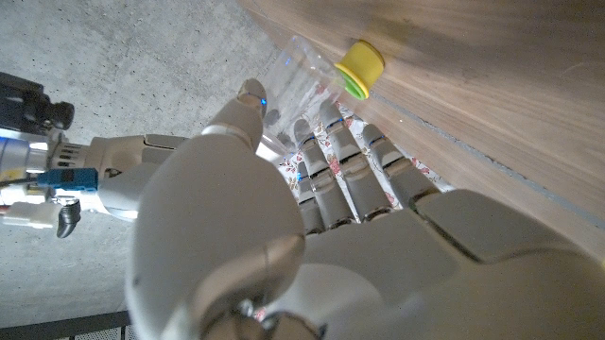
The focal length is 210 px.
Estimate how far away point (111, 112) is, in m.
0.651
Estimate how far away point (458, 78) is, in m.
0.164
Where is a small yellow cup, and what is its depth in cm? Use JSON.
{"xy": [359, 69], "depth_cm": 22.5}
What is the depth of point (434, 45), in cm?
15.4
